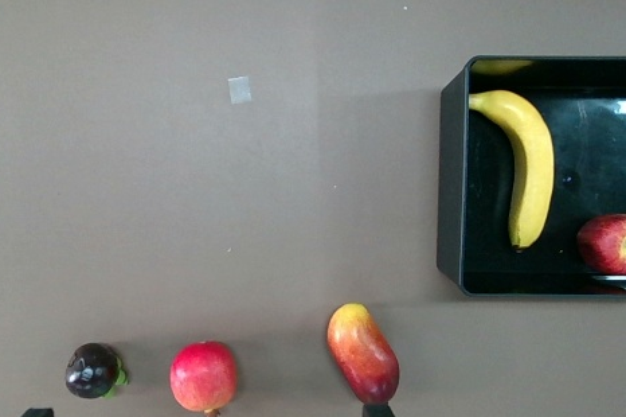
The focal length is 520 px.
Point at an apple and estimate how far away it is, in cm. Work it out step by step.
Position in the image: (618, 242)
Endpoints: (617, 214), (617, 275)
Span in the image = 275 − 214 = 61 px
Real span ≈ 6.6 cm
Distance = focal length × real span / span in the image = 520 × 6.6 / 61 = 56.3 cm
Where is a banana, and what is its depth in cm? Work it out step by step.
Position in the image: (511, 110)
Endpoints: (500, 91), (542, 227)
Span in the image = √((542 − 500)² + (227 − 91)²) = 142 px
Real span ≈ 16.0 cm
Distance = focal length × real span / span in the image = 520 × 16.0 / 142 = 58.6 cm
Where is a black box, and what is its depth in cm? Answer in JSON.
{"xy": [603, 106], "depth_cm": 60.7}
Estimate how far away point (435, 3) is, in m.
0.603
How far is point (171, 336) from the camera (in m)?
0.635
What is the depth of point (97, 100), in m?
0.620
